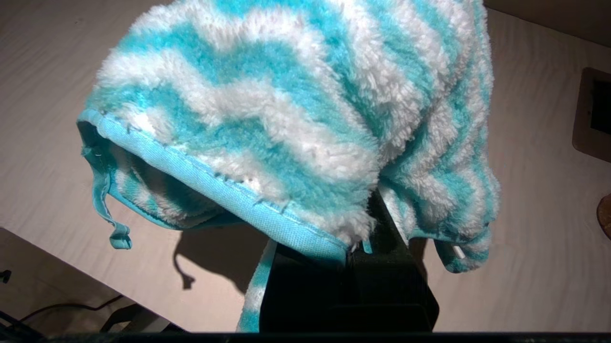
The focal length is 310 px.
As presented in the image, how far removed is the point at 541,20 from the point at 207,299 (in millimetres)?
539

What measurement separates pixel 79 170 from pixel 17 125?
0.311 feet

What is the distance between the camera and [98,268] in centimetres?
27.8

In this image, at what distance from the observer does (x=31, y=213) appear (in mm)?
289

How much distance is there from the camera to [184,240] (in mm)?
292

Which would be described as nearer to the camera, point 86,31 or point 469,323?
point 469,323

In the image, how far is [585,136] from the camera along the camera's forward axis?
36.2 cm

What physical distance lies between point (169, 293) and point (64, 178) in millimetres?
159

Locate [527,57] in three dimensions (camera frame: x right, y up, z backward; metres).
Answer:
(0.291, 0.153, -0.403)

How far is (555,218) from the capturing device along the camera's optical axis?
0.32m

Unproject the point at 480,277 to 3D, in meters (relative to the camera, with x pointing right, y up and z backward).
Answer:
(0.169, -0.102, -0.298)

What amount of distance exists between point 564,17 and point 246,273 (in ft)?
1.66

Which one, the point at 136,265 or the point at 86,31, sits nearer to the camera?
the point at 136,265

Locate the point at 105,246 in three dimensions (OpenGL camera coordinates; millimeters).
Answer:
(-187, -68, -282)

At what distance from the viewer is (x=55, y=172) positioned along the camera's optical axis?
1.003 feet

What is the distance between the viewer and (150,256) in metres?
0.28

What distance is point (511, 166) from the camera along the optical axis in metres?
0.34

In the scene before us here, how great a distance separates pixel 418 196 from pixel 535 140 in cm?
33.0

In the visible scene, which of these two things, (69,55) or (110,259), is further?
(69,55)

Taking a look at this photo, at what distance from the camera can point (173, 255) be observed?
0.29m

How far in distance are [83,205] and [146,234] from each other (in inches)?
2.77
